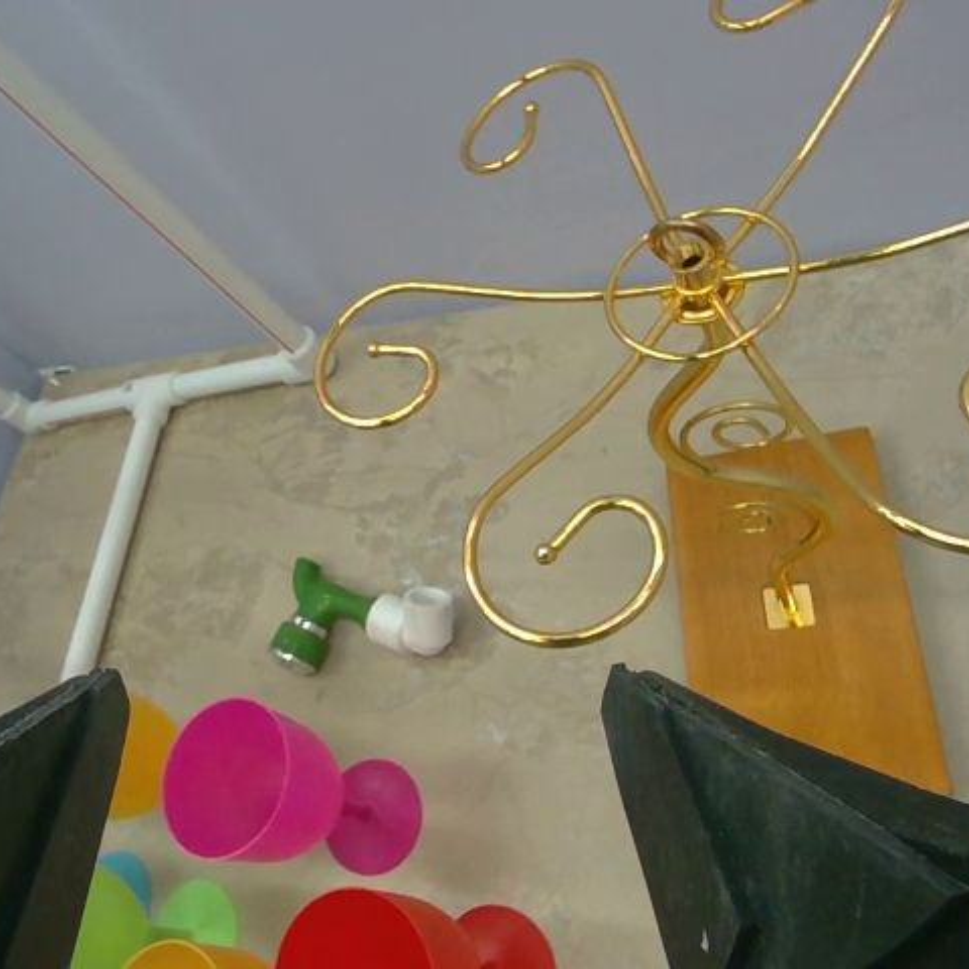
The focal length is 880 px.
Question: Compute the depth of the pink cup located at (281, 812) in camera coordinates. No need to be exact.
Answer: Depth: 44 cm.

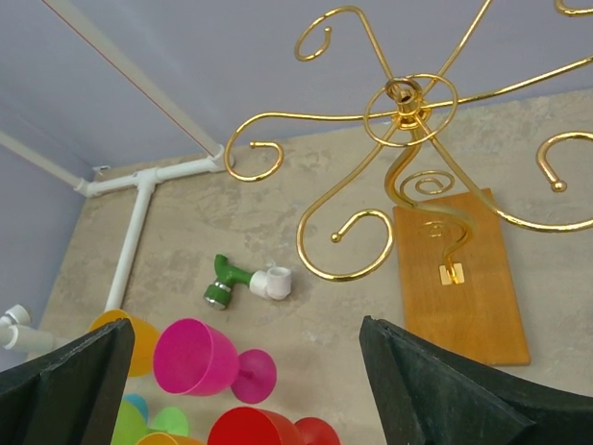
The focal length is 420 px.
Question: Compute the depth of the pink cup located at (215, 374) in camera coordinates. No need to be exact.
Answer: Depth: 45 cm.

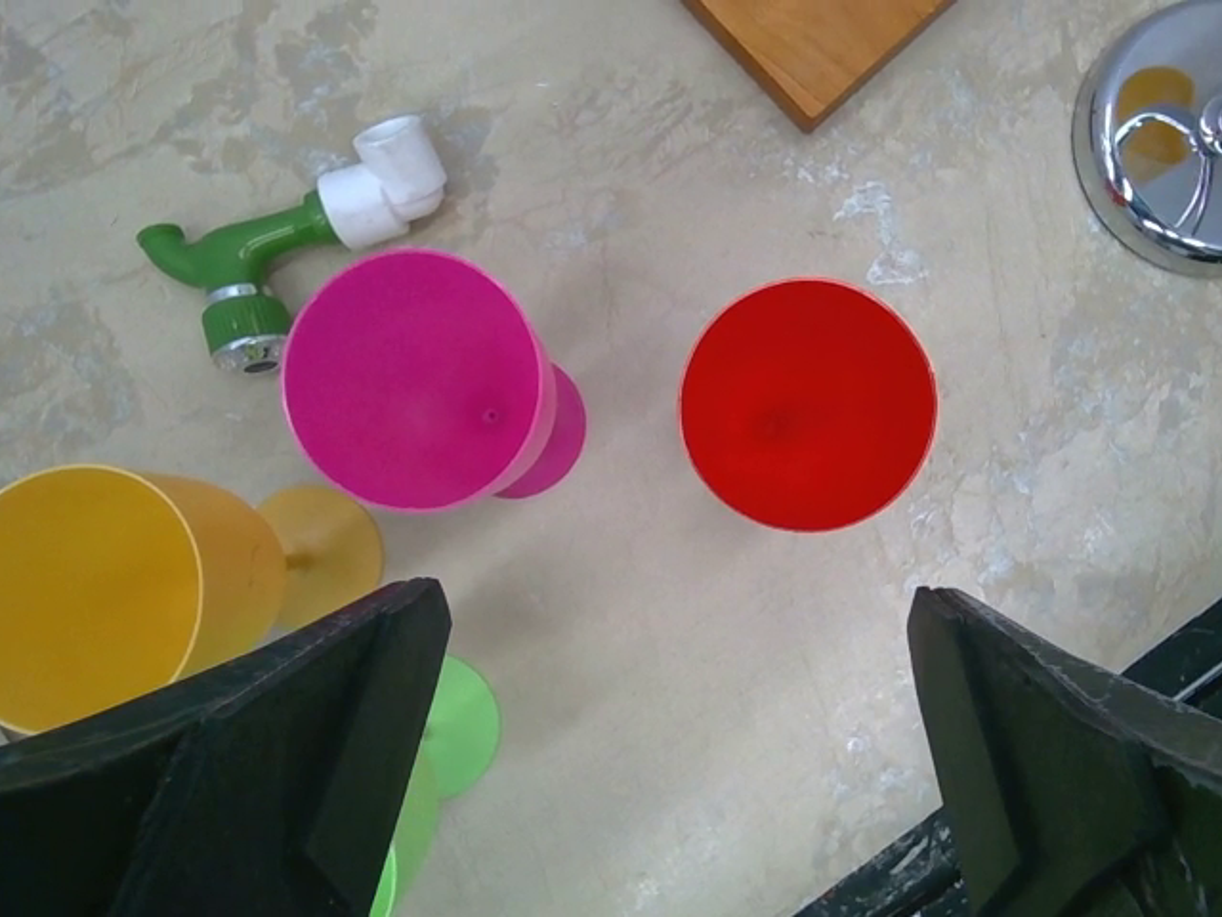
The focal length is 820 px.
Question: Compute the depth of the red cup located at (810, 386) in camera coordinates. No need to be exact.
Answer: Depth: 32 cm.

